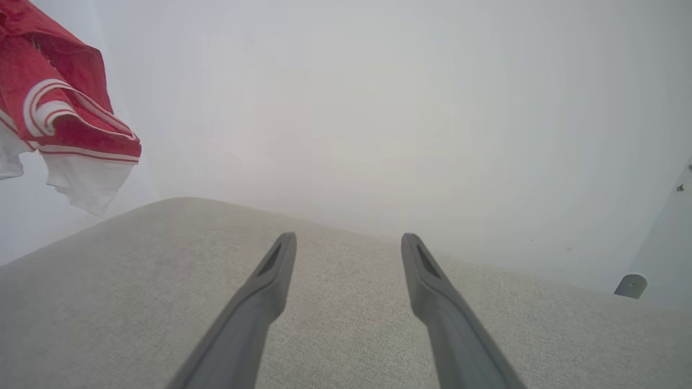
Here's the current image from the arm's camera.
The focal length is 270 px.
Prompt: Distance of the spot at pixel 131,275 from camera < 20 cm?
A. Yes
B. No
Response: B. No

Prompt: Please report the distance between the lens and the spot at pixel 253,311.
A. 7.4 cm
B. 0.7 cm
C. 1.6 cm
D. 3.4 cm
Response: A. 7.4 cm

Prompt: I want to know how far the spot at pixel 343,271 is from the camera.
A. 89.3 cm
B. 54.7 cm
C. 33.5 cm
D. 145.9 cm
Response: C. 33.5 cm

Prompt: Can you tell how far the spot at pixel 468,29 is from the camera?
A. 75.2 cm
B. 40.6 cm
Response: B. 40.6 cm

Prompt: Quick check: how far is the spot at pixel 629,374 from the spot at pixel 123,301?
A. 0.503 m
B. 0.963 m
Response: A. 0.503 m

